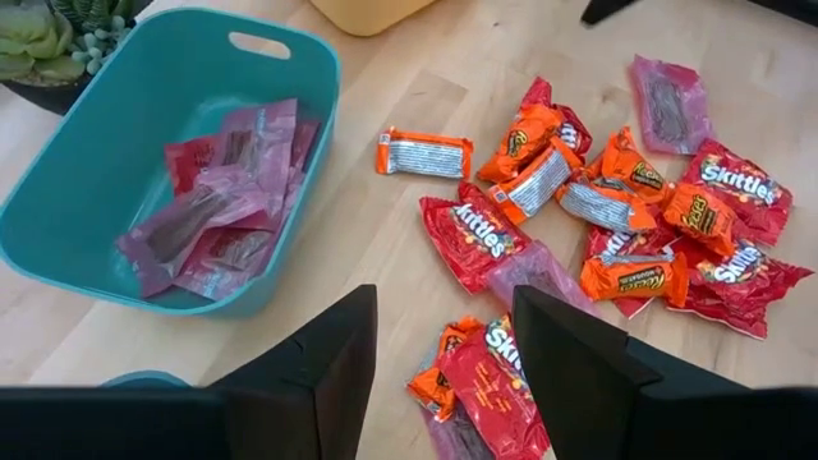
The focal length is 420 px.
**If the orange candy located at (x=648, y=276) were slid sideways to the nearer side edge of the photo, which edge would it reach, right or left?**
Right.

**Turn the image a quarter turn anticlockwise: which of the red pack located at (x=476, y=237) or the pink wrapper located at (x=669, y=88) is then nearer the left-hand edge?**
The pink wrapper.

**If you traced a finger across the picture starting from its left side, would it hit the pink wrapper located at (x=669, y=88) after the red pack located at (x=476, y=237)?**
Yes.

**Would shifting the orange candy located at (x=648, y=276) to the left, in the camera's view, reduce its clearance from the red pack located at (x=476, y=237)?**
Yes.

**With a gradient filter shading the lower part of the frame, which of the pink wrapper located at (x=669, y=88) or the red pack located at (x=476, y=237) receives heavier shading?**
The red pack.

